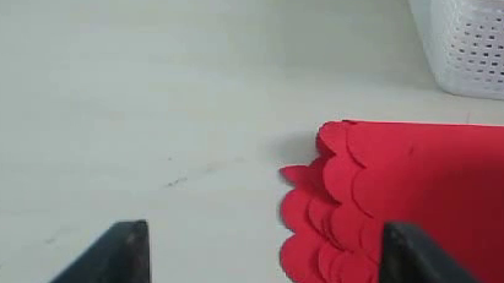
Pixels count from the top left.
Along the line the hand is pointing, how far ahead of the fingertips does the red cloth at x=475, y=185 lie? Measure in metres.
0.245 metres.
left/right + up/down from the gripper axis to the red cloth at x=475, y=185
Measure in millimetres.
134 millimetres right, then 113 millimetres down.
